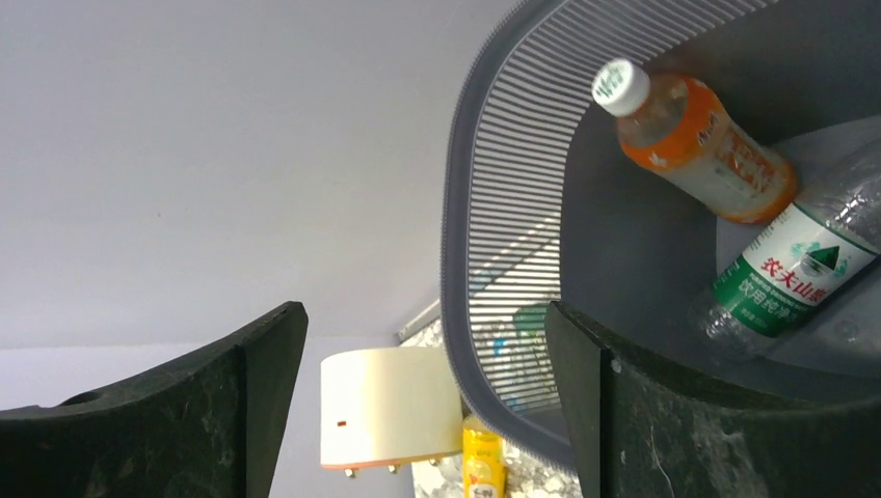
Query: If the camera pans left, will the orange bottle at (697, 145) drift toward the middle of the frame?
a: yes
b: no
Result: b
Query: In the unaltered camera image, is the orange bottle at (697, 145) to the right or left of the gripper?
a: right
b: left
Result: a
